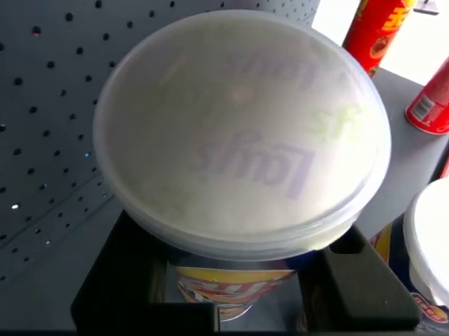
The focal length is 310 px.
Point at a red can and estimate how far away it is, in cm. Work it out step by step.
Position in the image: (382, 14)
Edges: (354, 16), (393, 38)
Apparent size = sqrt((393 - 354)**2 + (38 - 16)**2) = 45 px
Physical size ~ 6.2 cm
Depth = focal length * physical size / apparent size = 310 * 6.2 / 45 = 42.7 cm
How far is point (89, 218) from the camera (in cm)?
34.3
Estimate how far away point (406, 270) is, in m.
0.127
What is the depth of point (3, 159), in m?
0.231
